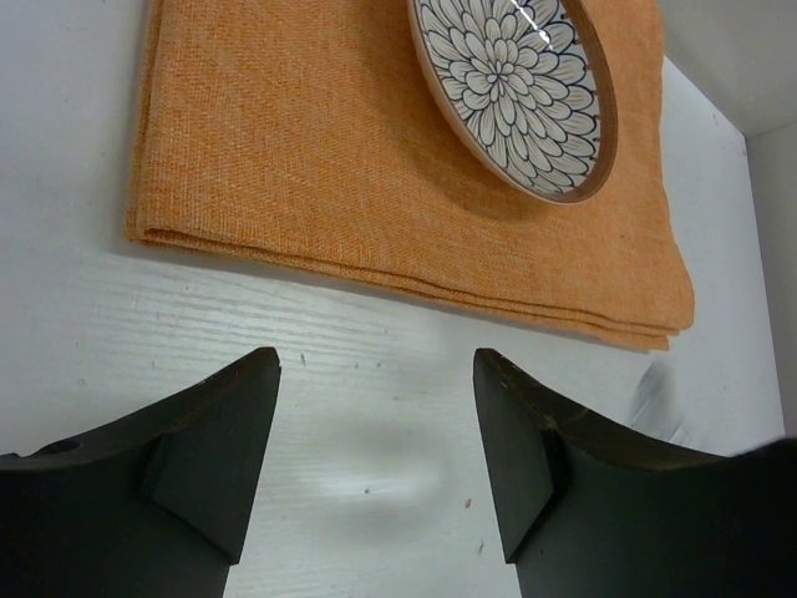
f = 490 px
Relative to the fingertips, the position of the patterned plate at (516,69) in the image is higher.
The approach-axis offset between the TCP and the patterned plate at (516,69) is 27.3 centimeters.
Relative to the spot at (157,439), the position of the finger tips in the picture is higher.
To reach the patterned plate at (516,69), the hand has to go right.
